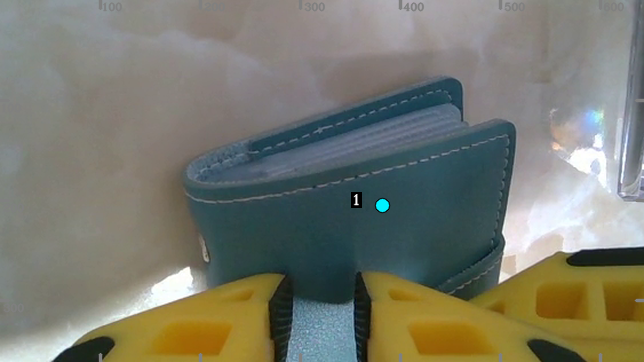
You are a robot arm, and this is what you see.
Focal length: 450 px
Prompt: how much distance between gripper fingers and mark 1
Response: Roughly 2.2cm

